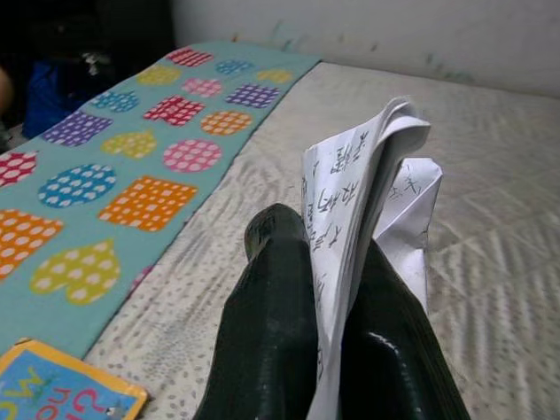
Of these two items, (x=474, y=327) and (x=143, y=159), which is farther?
(x=143, y=159)

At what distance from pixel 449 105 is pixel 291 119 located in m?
0.470

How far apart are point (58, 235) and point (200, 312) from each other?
0.968 ft

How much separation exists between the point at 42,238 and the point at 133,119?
16.40 inches

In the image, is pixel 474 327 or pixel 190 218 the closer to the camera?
pixel 474 327

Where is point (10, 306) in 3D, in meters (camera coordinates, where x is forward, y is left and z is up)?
(0.488, 0.363, -0.129)

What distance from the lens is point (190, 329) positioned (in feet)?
1.538

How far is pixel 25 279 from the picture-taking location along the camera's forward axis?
0.524 metres

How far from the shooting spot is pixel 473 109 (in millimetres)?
1011

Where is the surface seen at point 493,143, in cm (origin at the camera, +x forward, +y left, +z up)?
(86.9, -51.9, 16.0)

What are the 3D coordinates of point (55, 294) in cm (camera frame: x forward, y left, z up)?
(50.4, 31.3, -11.8)

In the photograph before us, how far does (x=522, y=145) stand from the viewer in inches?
34.14

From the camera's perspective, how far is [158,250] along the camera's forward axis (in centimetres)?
57.4

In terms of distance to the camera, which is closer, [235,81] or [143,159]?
[143,159]

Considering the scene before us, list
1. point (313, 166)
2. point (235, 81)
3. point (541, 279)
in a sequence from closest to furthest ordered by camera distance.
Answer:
point (313, 166) < point (541, 279) < point (235, 81)

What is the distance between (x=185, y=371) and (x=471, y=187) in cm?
63.1

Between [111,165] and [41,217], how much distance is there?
17.5cm

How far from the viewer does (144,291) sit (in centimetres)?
51.4

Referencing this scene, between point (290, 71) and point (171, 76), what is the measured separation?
1.225ft

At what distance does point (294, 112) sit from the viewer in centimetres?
96.1

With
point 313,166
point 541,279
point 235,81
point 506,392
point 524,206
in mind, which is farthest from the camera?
point 235,81

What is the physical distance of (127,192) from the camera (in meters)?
0.684

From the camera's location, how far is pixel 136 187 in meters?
0.697
